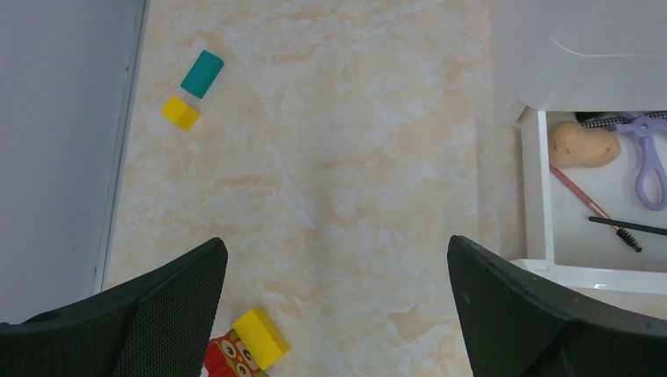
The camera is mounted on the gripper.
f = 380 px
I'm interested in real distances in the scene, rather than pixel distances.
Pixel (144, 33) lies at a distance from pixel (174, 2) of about 5 cm.
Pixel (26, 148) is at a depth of 39 cm.
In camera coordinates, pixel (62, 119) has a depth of 43 cm.
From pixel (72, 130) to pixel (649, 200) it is 58 cm.
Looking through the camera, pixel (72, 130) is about 44 cm away.
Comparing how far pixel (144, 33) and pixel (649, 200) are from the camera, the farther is pixel (144, 33).
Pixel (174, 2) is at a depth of 48 cm.
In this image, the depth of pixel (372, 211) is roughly 37 cm.
